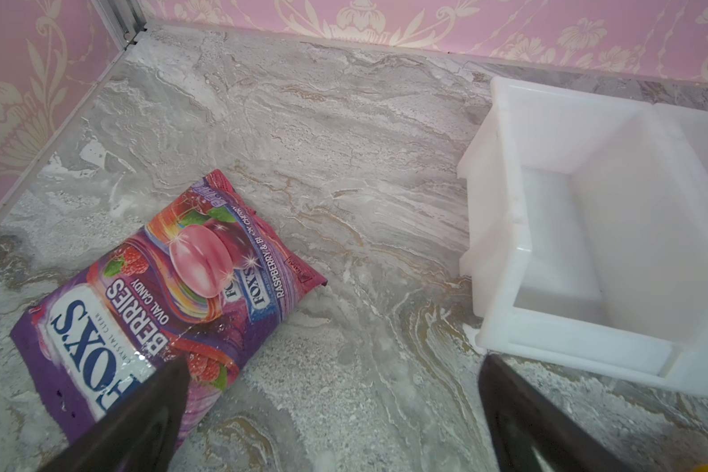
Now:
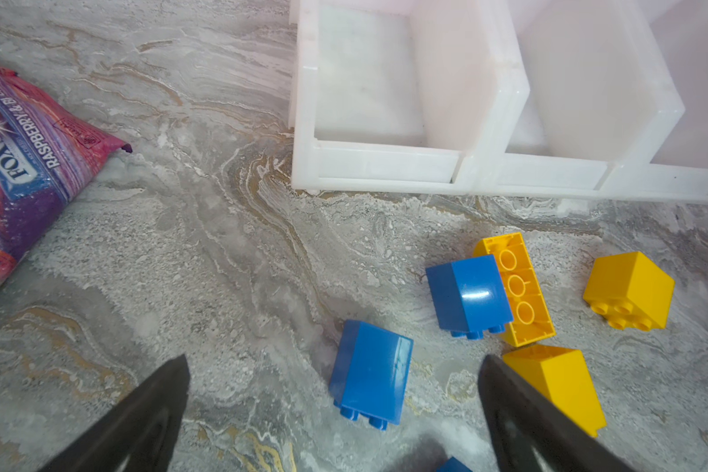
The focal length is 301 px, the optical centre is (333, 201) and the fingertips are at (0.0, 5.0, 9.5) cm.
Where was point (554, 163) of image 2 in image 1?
out of view
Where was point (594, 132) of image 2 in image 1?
out of view
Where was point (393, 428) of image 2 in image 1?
out of view
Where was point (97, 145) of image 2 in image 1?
[308, 281]
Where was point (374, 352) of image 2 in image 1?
out of view
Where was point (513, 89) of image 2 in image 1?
out of view
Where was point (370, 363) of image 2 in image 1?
out of view
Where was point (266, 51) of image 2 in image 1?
[432, 202]
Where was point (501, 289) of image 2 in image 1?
out of view
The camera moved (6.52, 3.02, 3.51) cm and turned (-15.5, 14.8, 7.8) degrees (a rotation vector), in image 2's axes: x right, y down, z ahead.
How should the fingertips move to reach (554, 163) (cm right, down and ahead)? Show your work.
In image 1: out of view, so can't triangulate
Depth by eye ≈ 20.6 cm
Right of the camera ≈ 15.2 cm
Down from the camera ≈ -2.4 cm
Offset = (right, down, depth) − fingertips = (15.2, -2.4, 20.6) − (0.0, 5.0, 9.5) = (15.2, -7.4, 11.1) cm
Is that point where the fingertips would close? no
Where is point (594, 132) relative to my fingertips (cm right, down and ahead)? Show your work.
In image 1: out of view, so can't triangulate
Depth by eye ≈ 23.2 cm
Right of the camera ≈ 20.2 cm
Down from the camera ≈ -5.0 cm
Offset = (right, down, depth) − fingertips = (20.2, -5.0, 23.2) − (0.0, 5.0, 9.5) = (20.2, -10.0, 13.7) cm
Is that point where the fingertips would close? no
